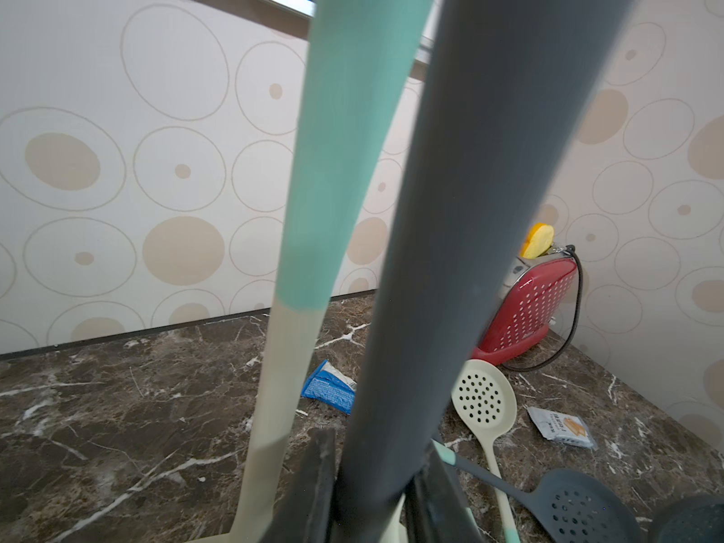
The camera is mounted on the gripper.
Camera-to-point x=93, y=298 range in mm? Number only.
417
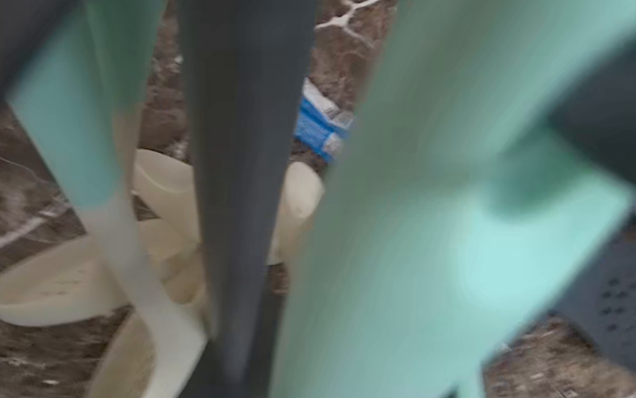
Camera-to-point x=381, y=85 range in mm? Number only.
50
